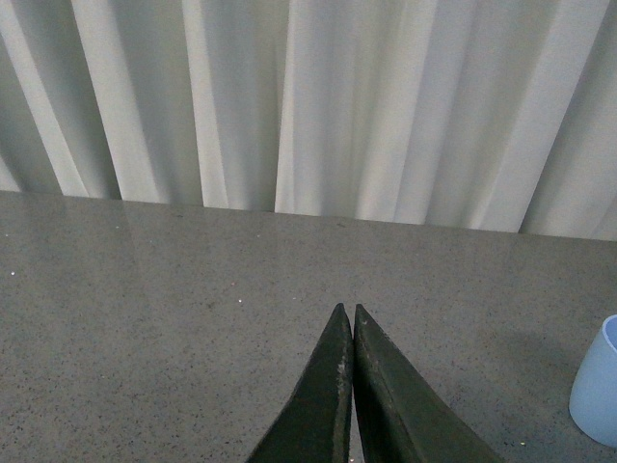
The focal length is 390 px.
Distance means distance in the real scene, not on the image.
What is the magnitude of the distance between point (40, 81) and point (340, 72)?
44.9 cm

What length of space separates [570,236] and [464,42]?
0.379m

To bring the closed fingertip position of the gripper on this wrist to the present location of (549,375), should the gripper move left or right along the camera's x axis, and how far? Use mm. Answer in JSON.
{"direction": "right", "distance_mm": 245}

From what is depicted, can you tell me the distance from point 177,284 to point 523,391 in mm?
422

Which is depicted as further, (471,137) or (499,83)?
(471,137)

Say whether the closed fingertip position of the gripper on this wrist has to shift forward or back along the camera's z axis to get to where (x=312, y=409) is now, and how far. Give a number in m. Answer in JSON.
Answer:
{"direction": "back", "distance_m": 0.038}

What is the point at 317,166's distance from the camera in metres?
0.621

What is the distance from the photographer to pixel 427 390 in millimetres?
69

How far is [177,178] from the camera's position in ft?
2.253

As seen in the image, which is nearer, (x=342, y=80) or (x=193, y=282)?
(x=193, y=282)

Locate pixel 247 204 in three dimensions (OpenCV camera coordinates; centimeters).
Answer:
(-10.9, -5.9, 69.1)

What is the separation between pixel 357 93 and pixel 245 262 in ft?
0.983

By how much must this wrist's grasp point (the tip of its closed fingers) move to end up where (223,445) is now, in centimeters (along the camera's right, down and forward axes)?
(-8.2, 15.7, 22.5)

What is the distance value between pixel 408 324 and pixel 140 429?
302 mm

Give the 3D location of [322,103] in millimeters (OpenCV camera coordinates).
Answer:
(21, -196, 564)

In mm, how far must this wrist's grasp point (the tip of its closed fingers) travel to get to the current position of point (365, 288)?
421

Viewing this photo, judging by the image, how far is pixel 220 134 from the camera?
58.7cm

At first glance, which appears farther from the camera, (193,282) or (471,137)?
(471,137)

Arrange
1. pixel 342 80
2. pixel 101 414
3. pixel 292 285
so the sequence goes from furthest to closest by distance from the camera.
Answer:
pixel 342 80, pixel 292 285, pixel 101 414

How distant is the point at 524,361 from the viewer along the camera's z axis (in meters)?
0.417

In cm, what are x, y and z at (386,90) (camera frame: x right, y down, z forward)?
(11.1, -20.9, 54.6)

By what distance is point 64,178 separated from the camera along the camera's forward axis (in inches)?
27.00

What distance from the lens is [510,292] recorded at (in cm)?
51.7

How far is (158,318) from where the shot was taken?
0.457m

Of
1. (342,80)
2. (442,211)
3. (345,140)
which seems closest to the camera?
(342,80)

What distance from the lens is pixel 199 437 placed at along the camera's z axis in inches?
13.09

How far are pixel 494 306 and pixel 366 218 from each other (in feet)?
0.846
